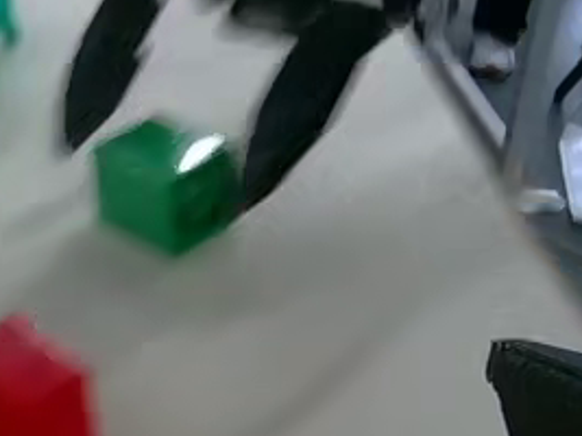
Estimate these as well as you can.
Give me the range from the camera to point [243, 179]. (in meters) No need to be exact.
0.29

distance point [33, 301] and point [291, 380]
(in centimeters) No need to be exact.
9

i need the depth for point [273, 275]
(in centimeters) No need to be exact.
29

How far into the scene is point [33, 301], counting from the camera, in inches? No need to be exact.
11

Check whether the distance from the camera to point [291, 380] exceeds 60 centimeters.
No

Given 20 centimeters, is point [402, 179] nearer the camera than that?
No

